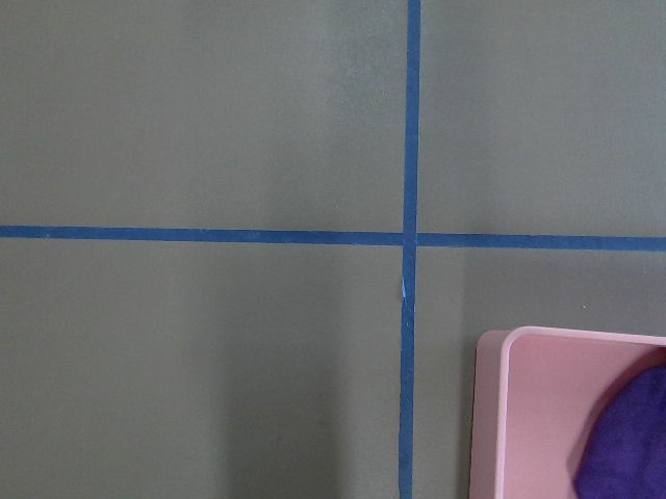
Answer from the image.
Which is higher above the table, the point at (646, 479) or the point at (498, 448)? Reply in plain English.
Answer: It's the point at (498, 448).
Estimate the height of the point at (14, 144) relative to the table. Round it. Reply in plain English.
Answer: Its height is 0 cm.
